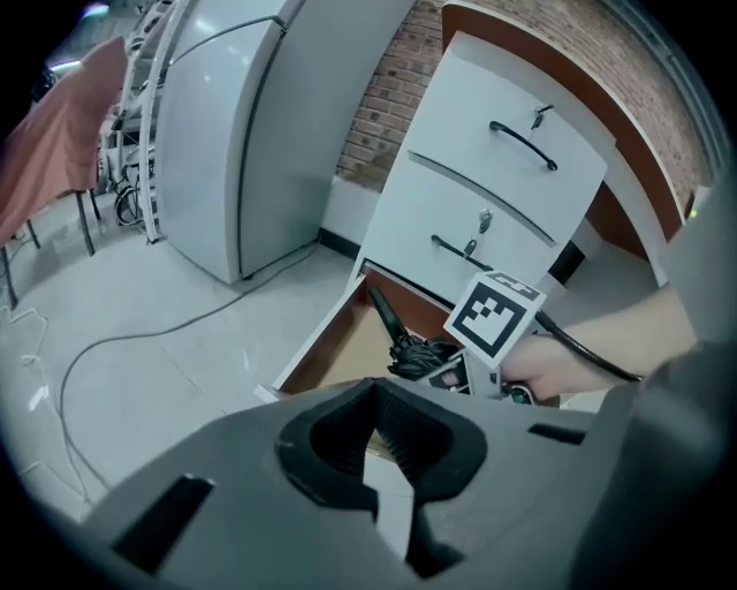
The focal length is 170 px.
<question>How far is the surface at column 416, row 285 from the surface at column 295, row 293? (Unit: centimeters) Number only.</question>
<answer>42.2</answer>
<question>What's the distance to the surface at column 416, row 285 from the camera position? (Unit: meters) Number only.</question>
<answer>0.335</answer>
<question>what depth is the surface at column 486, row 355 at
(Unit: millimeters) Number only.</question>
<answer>123</answer>
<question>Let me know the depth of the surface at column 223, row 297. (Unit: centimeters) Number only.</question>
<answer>43.9</answer>
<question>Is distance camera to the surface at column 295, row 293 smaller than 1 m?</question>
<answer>yes</answer>
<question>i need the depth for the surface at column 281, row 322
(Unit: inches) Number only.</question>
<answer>18.6</answer>
